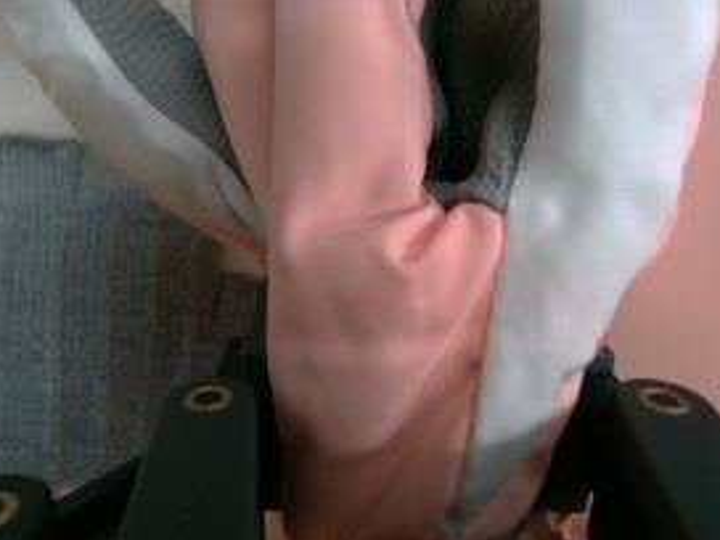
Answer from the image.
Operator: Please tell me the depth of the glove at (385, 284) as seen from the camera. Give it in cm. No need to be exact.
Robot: 7 cm
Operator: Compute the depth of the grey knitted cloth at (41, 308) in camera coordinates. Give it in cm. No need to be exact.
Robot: 17 cm
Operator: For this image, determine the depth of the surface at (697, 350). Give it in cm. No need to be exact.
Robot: 32 cm
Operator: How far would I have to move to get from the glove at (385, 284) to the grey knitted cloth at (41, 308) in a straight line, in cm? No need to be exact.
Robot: 15 cm
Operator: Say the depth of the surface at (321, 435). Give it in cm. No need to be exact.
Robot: 7 cm
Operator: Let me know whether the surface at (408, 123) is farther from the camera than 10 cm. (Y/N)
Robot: N
